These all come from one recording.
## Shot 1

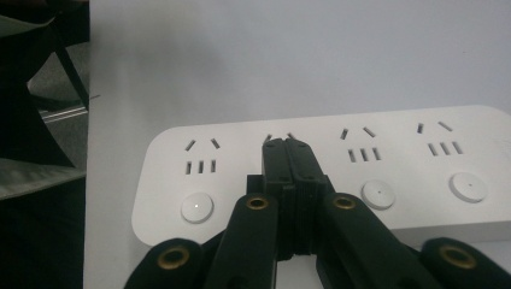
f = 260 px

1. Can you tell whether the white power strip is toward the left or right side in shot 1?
right
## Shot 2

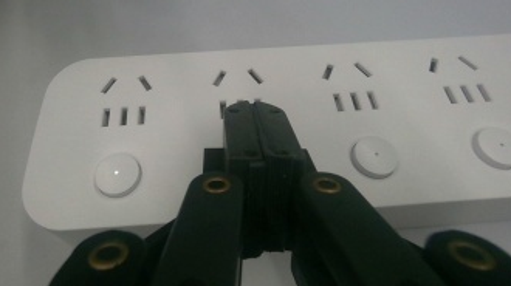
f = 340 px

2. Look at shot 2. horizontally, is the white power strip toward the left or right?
right
